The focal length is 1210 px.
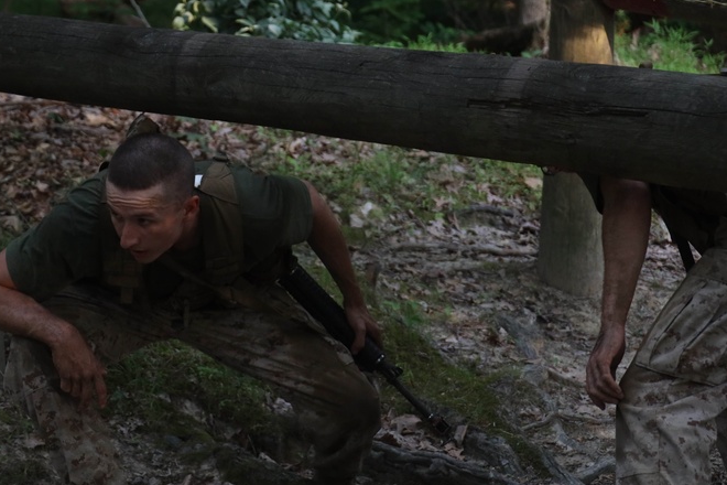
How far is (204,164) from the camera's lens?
4057 mm

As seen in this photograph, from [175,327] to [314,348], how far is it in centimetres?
49

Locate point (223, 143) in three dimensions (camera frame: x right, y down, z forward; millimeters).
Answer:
(-936, -657, 8094)

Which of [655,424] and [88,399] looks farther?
[88,399]

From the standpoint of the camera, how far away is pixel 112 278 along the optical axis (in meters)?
3.96

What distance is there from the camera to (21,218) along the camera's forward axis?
6606 mm

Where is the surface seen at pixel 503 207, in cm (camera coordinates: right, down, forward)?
(97, -24, 834)

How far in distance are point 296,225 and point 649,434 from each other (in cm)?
140

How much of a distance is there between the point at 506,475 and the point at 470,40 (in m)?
7.68

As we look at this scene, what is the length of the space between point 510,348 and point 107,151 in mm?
2968

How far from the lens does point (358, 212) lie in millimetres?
7586

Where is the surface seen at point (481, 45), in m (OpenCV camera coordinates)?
(1.17, -1.95, 11.94)

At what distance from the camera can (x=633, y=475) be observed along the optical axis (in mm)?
3158

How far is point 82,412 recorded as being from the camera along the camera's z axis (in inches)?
157

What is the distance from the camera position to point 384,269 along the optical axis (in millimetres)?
6882

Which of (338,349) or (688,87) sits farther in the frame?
(338,349)

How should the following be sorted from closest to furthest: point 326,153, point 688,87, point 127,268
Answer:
point 688,87 < point 127,268 < point 326,153

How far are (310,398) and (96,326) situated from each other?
0.78 m

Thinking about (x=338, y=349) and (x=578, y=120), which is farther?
(x=338, y=349)

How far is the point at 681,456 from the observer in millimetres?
3141

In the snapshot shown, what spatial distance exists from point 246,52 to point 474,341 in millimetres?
2802

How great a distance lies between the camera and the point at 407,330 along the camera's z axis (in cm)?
593

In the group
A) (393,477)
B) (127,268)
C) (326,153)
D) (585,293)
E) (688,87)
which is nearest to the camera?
(688,87)
